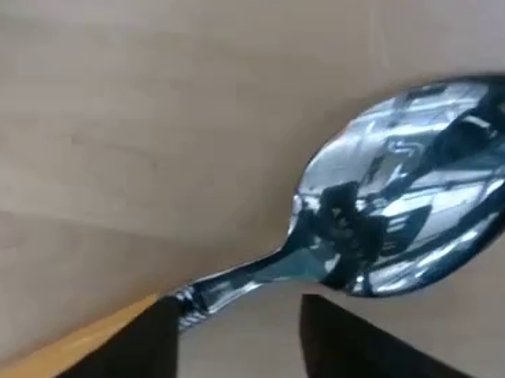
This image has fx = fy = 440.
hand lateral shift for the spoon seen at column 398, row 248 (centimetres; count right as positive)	+3.5
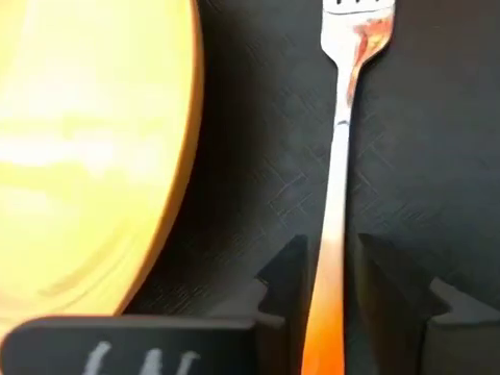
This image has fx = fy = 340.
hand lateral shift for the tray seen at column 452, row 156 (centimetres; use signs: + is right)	+3.9
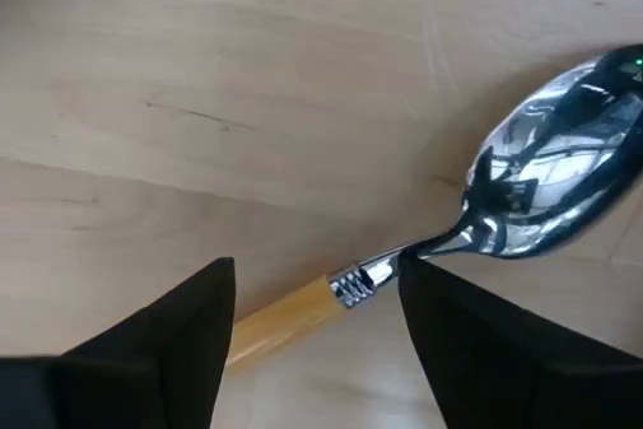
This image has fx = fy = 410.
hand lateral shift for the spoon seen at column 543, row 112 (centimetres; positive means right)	+5.1
